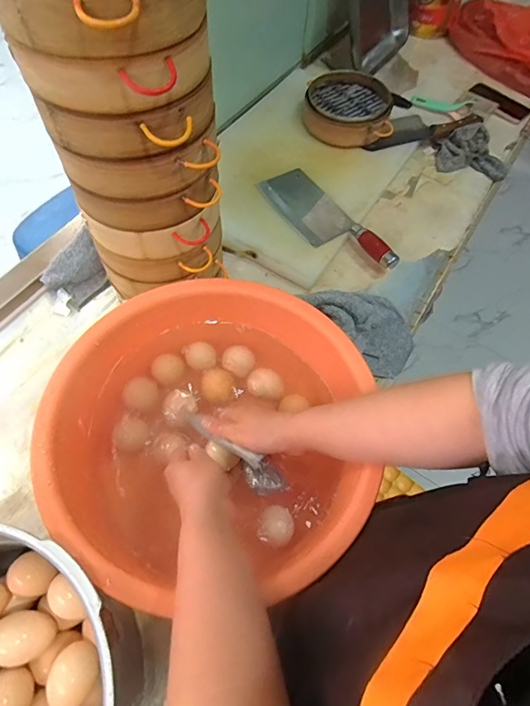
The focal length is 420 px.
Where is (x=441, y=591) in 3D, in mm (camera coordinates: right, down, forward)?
(90, 122, 216)

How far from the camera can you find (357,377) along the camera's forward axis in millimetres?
482

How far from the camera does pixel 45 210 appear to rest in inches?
38.47

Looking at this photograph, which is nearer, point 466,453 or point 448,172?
point 466,453

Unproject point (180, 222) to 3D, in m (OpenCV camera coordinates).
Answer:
(-0.102, -0.157, 0.510)

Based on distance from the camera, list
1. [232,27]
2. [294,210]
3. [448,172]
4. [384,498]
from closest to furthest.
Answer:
[384,498], [294,210], [448,172], [232,27]

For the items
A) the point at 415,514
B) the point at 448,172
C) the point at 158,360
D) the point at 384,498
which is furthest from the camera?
the point at 448,172

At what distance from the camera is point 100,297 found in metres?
0.669

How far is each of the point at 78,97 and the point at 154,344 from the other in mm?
277

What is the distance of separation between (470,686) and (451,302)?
1.605 meters

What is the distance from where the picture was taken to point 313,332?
518 mm

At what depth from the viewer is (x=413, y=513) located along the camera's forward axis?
339mm

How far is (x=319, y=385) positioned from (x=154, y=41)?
40.9 centimetres

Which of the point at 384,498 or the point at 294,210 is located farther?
the point at 294,210

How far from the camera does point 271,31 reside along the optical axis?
100.3 cm

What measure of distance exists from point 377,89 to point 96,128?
2.293 feet

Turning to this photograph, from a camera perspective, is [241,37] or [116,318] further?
[241,37]

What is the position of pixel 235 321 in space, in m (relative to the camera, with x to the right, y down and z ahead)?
(-0.039, -0.042, 0.560)

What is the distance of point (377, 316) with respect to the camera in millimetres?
654

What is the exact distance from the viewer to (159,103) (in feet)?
1.263

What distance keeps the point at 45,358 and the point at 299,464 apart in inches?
15.79

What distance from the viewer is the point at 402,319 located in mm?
680

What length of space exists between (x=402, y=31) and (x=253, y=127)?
0.577 metres
